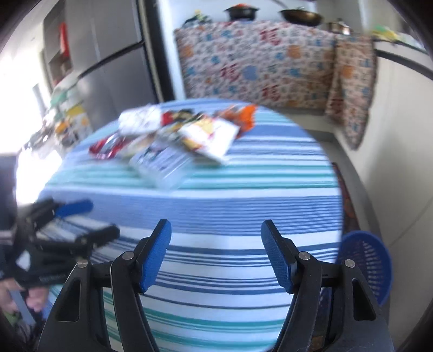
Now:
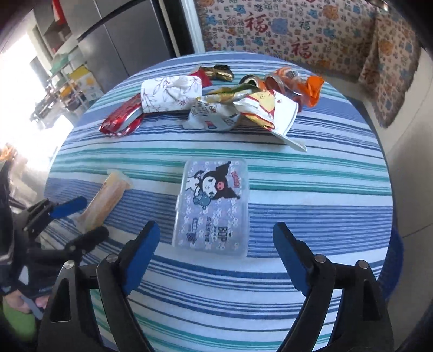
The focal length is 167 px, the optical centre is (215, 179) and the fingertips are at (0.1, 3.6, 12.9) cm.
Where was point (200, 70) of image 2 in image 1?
[168, 112]
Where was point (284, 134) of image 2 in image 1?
[221, 153]
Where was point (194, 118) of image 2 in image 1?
[157, 144]
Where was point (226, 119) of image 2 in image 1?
[176, 143]
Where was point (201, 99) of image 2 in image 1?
[161, 130]
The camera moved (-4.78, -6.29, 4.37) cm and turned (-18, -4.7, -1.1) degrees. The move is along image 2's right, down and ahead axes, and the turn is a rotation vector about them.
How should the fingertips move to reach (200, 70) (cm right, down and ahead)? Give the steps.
Match in image 1: (168, 112)
Lens distortion: too large to triangulate
Depth by eye: about 23.8 cm
Right of the camera: about -2.5 cm
Down from the camera: about -18.4 cm
From the fingertips = (right, down, depth) - fingertips = (-2.5, -18.4, 23.8) - (0.1, 3.6, 12.9) = (-2.6, -22.0, 10.9) cm
Would closing now pinch that exact spot? no
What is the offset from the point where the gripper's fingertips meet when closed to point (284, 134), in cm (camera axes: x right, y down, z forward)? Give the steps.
Match in image 1: (221, 153)
Lens distortion: too large to triangulate
Depth by eye: about 16.6 cm
Right of the camera: about 7.5 cm
Down from the camera: about -4.8 cm
From the fingertips = (right, down, depth) - fingertips = (7.5, -4.8, 16.6) - (0.1, 3.6, 12.9) = (7.4, -8.4, 3.7) cm
Would closing now pinch that exact spot? no
